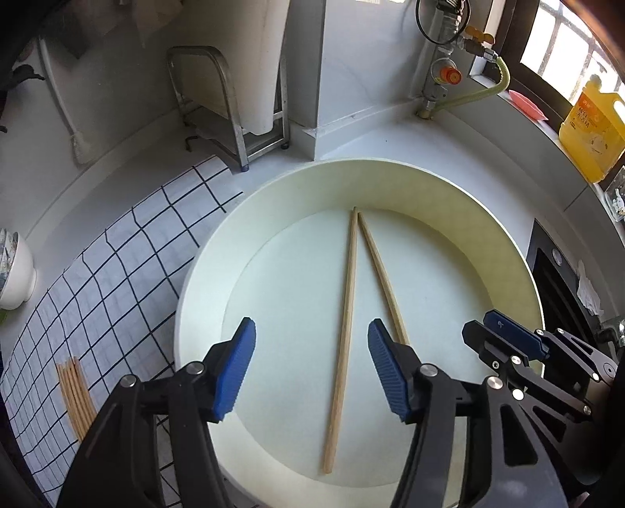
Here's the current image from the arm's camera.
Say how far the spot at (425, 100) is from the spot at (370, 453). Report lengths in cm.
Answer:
about 52.2 cm
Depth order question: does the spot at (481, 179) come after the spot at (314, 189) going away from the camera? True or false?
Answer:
true
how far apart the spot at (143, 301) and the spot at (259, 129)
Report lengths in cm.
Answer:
about 21.7 cm
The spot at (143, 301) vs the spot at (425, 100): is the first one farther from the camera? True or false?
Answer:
false
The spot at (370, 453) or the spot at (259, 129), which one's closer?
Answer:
the spot at (370, 453)
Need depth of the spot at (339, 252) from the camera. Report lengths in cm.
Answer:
about 21.3 cm
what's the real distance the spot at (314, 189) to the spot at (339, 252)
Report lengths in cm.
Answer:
about 6.0 cm
